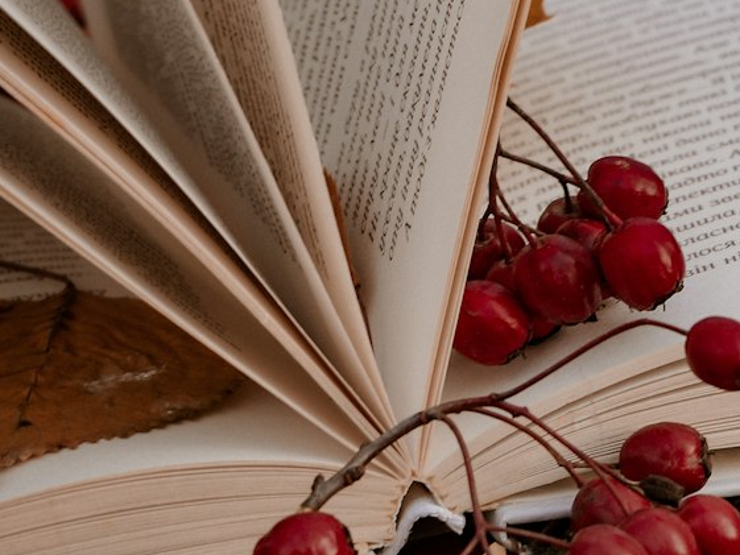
1. Give me the depth of the berry stem near (557, 440). Report lengths in mm.
363 millimeters
2. For this image, determine the depth of pixel (674, 537). Report lengths in mm.
347 millimeters
3. In this picture, how far from the camera is pixel (430, 506) in mm?
361 millimeters
4. What's the depth to pixel (153, 190) in mm?
357 millimeters
5. Calculate the distance from the berry stem near (557, 440) to pixel (430, 506). Report lengths in mm.
19 millimeters
